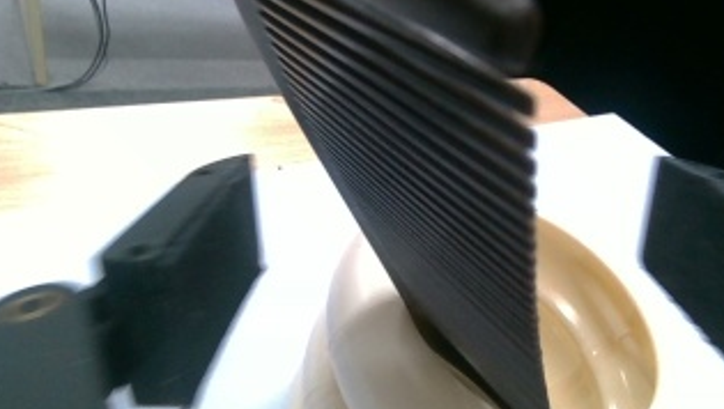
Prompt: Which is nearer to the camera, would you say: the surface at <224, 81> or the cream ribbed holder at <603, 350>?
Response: The cream ribbed holder at <603, 350>.

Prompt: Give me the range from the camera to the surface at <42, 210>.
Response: 9.5 inches, roughly.

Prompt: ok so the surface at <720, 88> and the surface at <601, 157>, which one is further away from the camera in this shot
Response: The more distant is the surface at <720, 88>.

